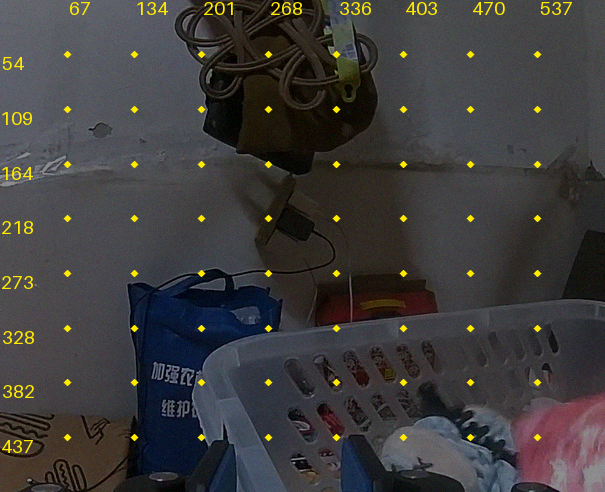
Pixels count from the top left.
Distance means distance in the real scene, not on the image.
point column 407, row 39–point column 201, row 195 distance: 55.5 centimeters.
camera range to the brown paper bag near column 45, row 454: 81.9 centimeters.
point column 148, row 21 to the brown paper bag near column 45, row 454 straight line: 81.0 centimeters.
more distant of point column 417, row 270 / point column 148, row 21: Point column 417, row 270.
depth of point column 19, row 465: 78.7 centimeters.
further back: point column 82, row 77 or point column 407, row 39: Point column 407, row 39.
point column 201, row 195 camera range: 97.4 centimeters.
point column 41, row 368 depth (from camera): 89.7 centimeters.
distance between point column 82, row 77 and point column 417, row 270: 79.1 centimeters.
